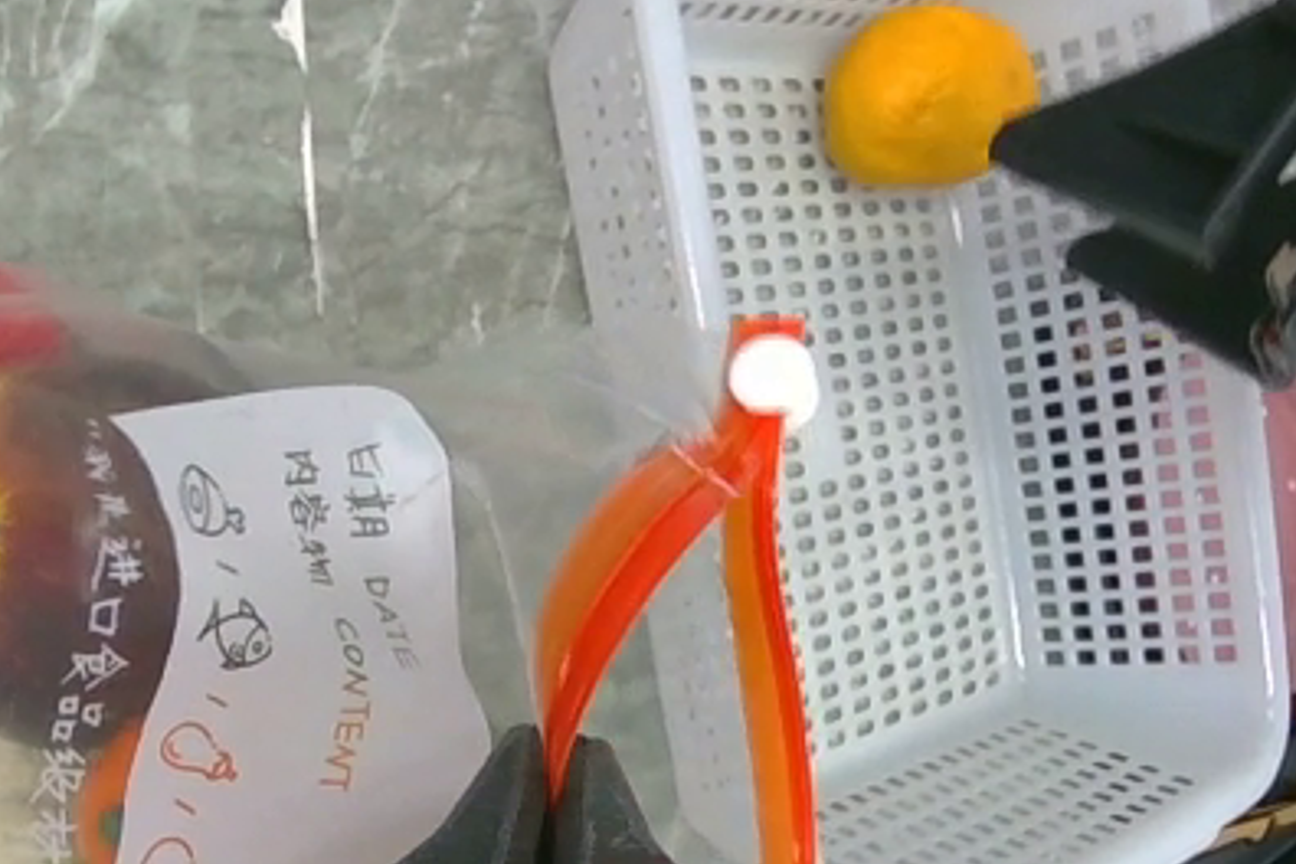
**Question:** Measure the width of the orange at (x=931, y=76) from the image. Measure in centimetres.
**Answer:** 8 cm

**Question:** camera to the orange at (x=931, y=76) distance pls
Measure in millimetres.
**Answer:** 448 mm

